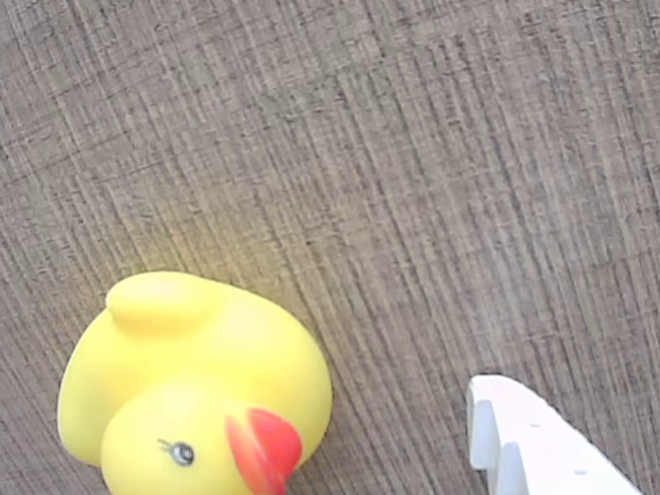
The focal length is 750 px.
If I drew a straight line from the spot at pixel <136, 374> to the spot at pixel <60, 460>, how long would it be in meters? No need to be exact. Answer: roughly 0.05 m
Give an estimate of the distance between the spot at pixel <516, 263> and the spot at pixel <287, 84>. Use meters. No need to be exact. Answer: roughly 0.04 m
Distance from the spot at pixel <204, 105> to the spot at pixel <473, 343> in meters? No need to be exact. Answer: roughly 0.06 m
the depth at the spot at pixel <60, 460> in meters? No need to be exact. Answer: roughly 0.14 m
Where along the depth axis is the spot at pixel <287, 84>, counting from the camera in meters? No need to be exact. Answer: roughly 0.10 m
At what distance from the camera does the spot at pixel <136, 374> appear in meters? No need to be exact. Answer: roughly 0.10 m
